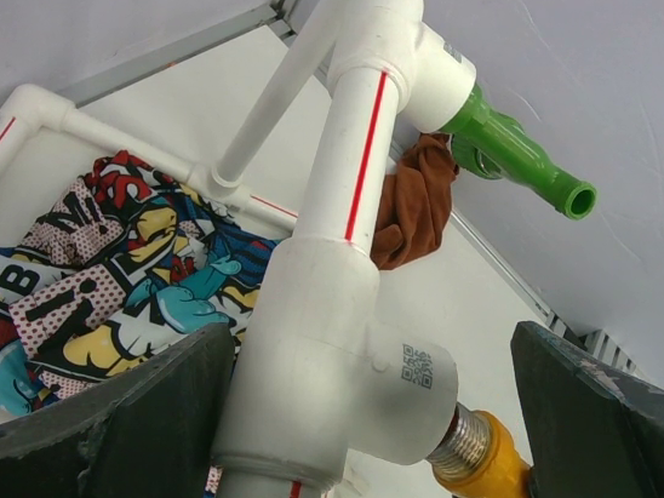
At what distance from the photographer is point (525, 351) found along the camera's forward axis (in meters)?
0.129

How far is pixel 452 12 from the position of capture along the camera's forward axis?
67.6cm

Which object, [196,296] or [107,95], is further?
[107,95]

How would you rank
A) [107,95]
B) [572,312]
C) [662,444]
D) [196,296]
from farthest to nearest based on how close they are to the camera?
[572,312]
[107,95]
[196,296]
[662,444]

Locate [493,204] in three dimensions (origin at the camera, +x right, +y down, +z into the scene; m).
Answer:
(0.254, -0.070, 0.805)

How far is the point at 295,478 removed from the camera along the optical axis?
0.114 metres

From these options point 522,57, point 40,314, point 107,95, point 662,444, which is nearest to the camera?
point 662,444

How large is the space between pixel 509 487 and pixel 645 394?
9.0 cm

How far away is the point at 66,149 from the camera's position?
1.741 feet

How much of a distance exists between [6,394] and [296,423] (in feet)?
1.238

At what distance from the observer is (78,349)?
1.340ft

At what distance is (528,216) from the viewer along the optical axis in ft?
2.558

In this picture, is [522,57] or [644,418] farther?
[522,57]

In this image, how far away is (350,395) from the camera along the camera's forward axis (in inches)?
5.04

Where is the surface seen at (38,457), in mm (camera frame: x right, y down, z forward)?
(-35, 25, 65)

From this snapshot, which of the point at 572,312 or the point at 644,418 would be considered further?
the point at 572,312

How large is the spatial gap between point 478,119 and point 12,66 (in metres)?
0.448

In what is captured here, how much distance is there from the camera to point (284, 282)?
0.448 ft

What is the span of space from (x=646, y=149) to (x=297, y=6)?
533mm

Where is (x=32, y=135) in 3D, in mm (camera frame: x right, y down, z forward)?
(-281, -107, 520)

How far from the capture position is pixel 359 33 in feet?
0.659

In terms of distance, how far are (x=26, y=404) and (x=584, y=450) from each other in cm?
42.9

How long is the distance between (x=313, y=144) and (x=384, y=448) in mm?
587
